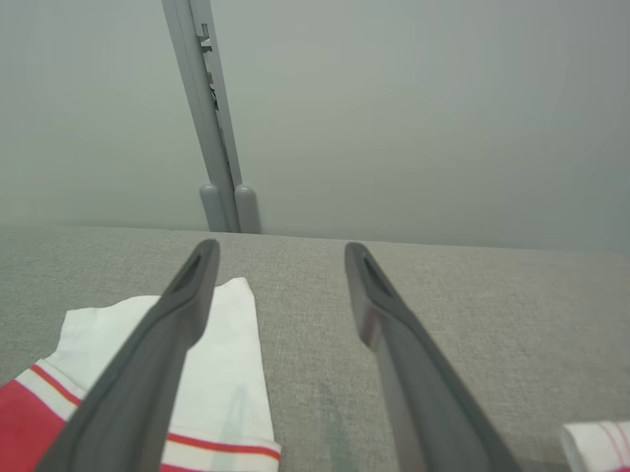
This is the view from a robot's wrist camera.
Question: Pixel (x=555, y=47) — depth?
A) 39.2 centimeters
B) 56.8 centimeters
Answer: A

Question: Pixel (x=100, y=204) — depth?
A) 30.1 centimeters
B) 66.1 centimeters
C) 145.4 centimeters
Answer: B

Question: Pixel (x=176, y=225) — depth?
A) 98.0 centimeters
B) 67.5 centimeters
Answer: B

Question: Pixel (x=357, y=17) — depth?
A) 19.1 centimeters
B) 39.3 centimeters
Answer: B

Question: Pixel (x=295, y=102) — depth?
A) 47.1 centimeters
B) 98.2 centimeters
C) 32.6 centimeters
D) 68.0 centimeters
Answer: A

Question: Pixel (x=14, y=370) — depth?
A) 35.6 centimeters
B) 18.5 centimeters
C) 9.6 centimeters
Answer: B

